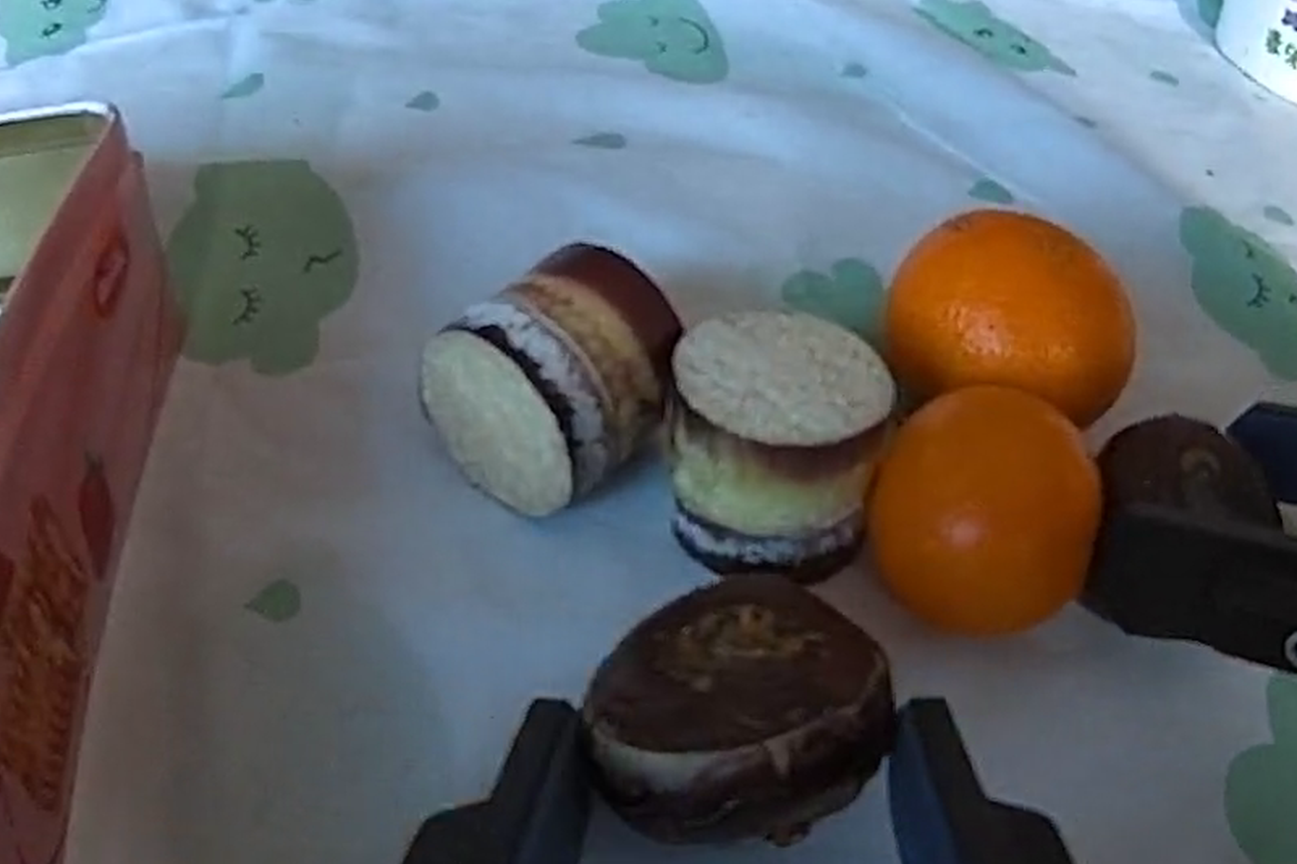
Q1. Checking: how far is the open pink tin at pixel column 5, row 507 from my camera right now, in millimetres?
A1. 101 mm.

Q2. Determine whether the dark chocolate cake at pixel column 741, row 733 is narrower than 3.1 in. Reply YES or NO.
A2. YES.

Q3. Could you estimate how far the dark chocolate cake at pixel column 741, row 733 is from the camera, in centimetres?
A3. 10.7 cm.

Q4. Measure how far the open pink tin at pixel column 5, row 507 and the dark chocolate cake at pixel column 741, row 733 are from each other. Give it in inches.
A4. 3.8 in.

